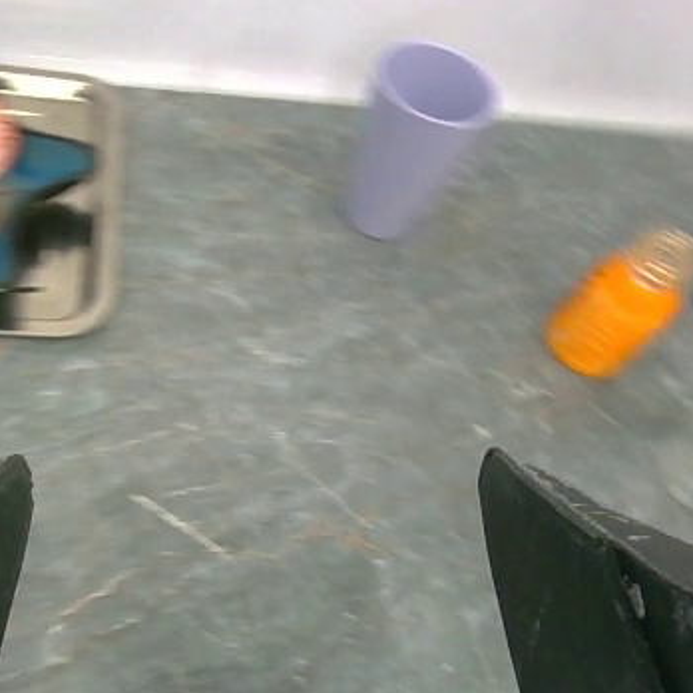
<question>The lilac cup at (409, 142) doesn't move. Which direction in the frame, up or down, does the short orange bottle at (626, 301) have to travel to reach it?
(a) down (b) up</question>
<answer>b</answer>
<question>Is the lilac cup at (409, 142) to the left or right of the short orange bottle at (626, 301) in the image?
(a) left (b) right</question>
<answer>a</answer>
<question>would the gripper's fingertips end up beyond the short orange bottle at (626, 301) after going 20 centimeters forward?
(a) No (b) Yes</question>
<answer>a</answer>
